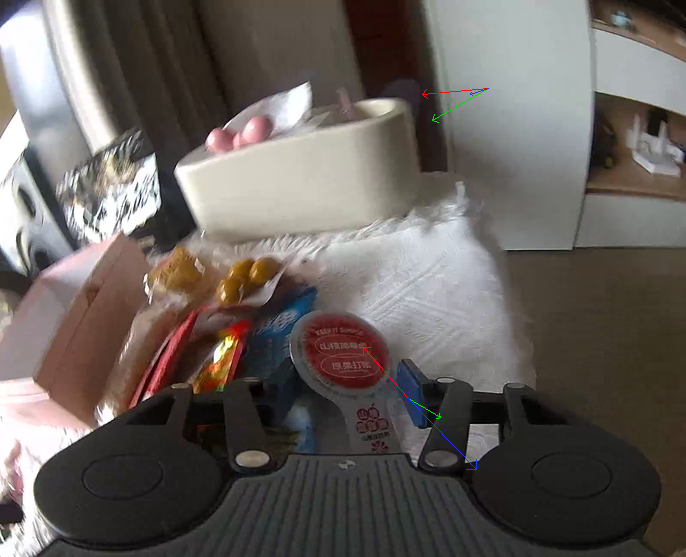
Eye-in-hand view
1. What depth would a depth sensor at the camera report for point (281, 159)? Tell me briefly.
The distance from the camera to point (281, 159) is 24.2 centimetres.
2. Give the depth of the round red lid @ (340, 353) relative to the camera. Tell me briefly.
Seen from the camera, the round red lid @ (340, 353) lies at a depth of 13.2 centimetres.
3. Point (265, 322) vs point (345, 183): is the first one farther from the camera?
nope
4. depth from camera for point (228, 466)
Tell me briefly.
Seen from the camera, point (228, 466) lies at a depth of 5.5 centimetres.
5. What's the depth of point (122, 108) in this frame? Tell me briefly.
From the lens, point (122, 108) is about 34.5 centimetres away.
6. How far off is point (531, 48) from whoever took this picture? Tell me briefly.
From the viewpoint of this photo, point (531, 48) is 51.8 centimetres away.
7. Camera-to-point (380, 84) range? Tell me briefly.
Point (380, 84) sits 84.7 centimetres from the camera.
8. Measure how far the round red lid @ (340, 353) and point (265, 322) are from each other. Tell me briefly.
The Euclidean distance from the round red lid @ (340, 353) to point (265, 322) measures 7.7 centimetres.
